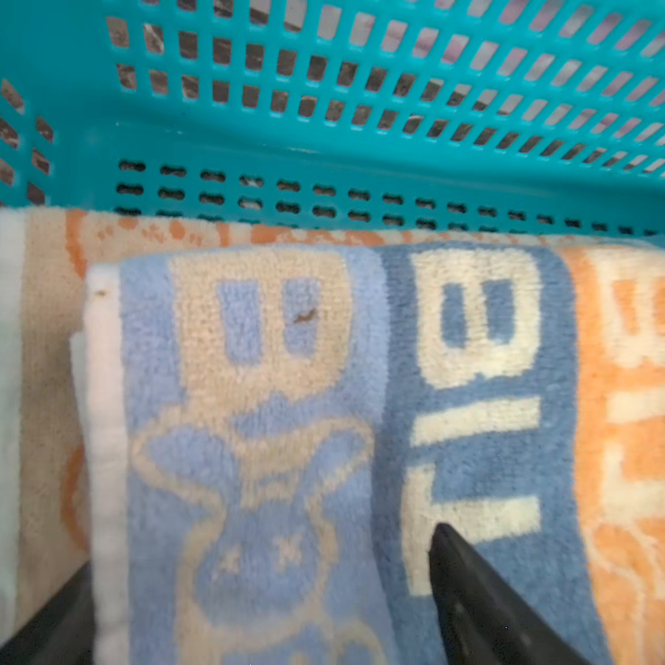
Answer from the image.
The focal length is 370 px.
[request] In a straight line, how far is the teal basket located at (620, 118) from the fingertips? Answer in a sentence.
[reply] Right now, the teal basket is 201mm from the gripper tips.
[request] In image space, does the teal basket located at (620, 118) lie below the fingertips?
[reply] No.
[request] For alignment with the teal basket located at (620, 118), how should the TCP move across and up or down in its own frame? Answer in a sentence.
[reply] To line the gripper up with the teal basket located at (620, 118) in its own frame, it should move 141mm right and 92mm up.
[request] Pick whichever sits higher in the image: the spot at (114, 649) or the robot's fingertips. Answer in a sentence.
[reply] The robot's fingertips are higher in the image.
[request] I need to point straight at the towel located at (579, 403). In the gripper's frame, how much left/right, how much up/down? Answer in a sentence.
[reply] Aligning the claw with the towel located at (579, 403) in the gripper's own frame takes 84mm right and 25mm up.
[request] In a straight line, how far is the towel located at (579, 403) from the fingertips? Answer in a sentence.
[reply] Right now, the towel located at (579, 403) is 90mm from the gripper tips.
